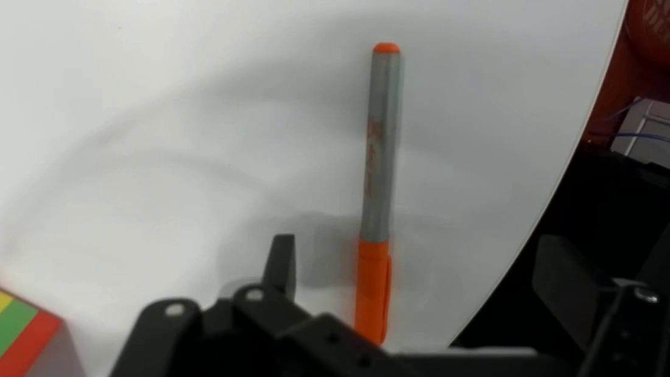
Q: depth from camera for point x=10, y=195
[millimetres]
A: 166
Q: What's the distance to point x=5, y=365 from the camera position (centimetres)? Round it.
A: 15
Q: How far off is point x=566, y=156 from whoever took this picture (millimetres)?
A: 192
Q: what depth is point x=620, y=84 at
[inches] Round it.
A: 38
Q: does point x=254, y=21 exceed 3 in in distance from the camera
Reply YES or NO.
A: YES
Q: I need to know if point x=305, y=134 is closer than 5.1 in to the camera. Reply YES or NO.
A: NO
